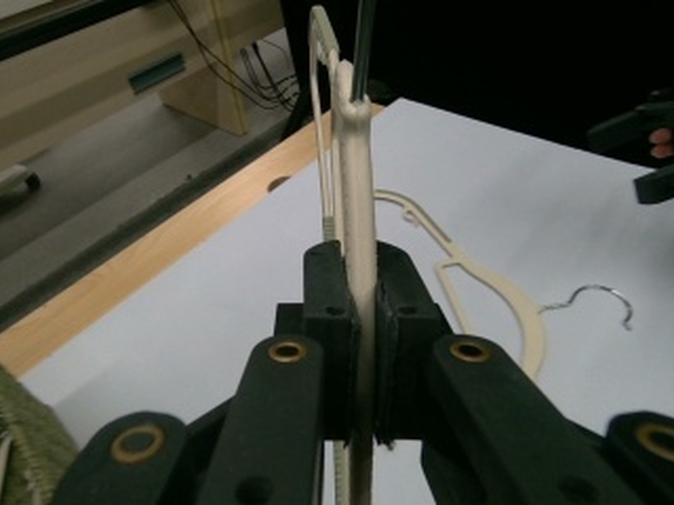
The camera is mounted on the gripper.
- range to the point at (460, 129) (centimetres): 64.8
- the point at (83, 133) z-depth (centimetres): 195.9
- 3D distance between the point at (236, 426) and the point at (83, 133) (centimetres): 227.8
